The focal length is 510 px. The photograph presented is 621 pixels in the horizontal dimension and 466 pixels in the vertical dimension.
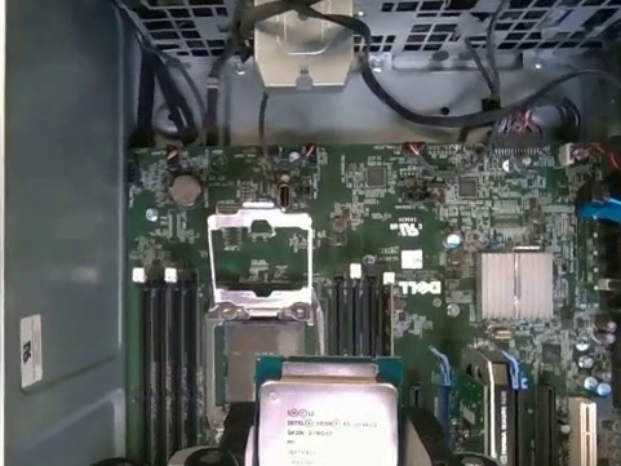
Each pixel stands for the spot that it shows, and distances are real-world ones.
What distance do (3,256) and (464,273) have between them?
0.847ft

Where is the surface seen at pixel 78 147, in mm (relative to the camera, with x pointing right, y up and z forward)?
(-120, 44, 259)

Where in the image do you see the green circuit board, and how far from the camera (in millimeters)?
[435, 207], 332 millimeters

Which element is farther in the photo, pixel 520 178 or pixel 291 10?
pixel 520 178

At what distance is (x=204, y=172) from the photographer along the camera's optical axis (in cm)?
33.3

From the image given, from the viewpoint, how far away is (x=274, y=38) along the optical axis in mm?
255

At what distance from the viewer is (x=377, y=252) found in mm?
329

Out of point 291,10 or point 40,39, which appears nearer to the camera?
point 40,39

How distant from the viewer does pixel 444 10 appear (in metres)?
0.294

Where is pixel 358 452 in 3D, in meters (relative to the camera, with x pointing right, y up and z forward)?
(0.014, -0.064, 0.145)

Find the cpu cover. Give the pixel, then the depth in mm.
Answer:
[261, 253], 328 mm

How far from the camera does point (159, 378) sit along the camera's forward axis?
0.318 m

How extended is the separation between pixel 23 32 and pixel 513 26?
26.5 cm

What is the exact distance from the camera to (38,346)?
21.8cm

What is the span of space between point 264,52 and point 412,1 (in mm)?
90

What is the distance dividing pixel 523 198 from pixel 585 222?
0.139 ft

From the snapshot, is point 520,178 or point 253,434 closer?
point 253,434

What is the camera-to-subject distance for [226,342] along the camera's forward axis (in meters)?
0.318

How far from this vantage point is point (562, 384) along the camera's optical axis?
0.324 metres
